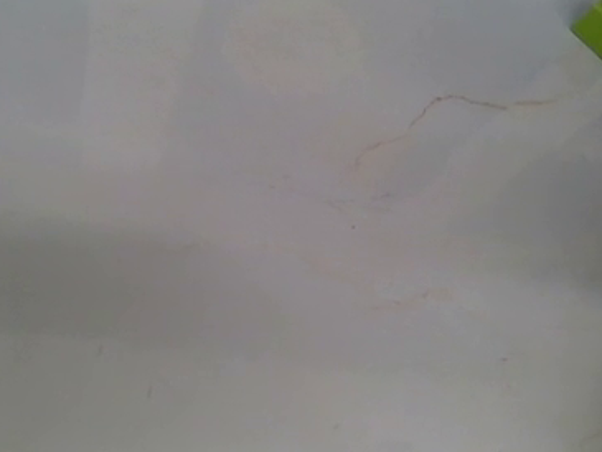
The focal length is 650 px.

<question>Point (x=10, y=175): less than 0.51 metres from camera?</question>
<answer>Yes</answer>
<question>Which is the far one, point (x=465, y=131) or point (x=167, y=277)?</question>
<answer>Point (x=465, y=131)</answer>
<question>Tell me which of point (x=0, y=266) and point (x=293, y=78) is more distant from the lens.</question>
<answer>Point (x=293, y=78)</answer>
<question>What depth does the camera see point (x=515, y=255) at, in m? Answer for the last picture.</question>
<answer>0.298 metres</answer>
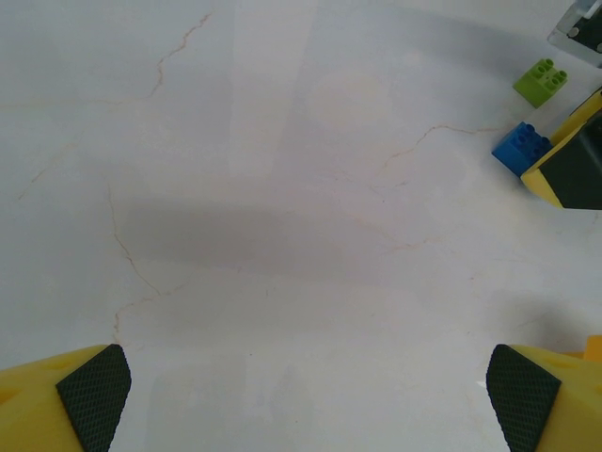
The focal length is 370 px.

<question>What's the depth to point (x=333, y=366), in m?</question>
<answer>0.221 metres</answer>
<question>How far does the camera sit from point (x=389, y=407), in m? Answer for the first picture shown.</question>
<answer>0.248 metres</answer>
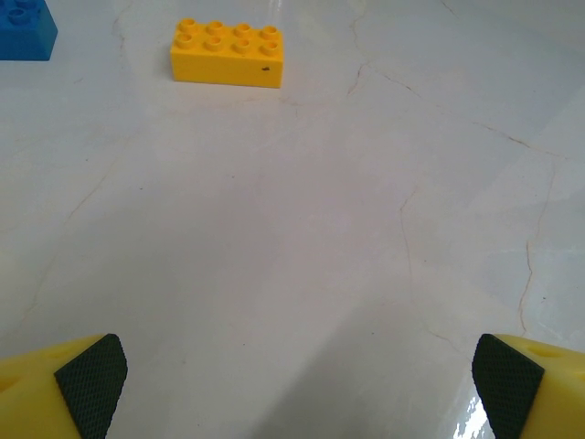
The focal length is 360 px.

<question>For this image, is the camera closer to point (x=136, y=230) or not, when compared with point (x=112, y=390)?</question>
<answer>No</answer>
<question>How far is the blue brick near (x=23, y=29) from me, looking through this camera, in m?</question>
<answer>0.192 metres</answer>
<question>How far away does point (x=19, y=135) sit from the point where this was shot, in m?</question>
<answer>0.175 metres</answer>
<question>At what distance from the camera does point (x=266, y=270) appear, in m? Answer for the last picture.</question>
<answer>0.153 metres</answer>
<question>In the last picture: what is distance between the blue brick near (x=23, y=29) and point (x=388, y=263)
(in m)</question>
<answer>0.227 metres</answer>
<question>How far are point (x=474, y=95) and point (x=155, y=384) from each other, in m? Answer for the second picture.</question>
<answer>0.338 metres</answer>
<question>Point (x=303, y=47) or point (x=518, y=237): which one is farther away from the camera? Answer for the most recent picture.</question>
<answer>Point (x=303, y=47)</answer>
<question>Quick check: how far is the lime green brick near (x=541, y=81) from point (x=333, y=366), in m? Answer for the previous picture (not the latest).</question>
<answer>0.311 metres</answer>
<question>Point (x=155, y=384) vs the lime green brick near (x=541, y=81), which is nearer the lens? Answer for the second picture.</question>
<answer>Point (x=155, y=384)</answer>
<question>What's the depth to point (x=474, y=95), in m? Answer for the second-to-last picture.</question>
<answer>0.332 metres</answer>
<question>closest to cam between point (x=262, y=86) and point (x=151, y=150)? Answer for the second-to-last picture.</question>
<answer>Point (x=151, y=150)</answer>
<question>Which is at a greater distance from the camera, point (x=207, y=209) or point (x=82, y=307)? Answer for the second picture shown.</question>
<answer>Point (x=207, y=209)</answer>
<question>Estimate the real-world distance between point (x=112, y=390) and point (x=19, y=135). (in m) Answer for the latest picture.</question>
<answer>0.150 metres</answer>
